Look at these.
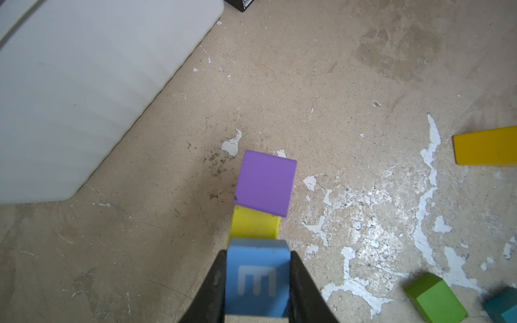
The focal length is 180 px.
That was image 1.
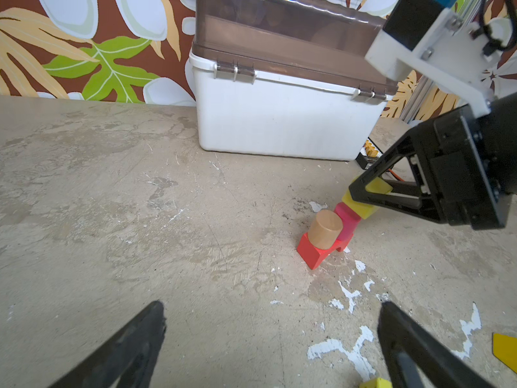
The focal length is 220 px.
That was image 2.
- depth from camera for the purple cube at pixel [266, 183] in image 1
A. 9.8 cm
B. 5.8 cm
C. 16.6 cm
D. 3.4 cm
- A
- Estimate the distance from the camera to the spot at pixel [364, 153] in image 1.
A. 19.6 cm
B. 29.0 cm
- A
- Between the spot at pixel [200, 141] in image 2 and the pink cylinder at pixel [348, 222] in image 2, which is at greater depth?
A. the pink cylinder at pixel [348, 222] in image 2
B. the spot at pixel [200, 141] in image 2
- B
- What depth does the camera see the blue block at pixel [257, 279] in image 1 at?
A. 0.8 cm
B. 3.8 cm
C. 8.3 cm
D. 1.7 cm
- C
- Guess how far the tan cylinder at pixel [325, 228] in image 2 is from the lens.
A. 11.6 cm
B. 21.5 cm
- B
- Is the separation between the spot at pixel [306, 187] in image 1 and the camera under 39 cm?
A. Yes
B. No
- A
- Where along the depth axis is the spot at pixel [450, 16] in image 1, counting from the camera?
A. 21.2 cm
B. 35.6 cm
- A
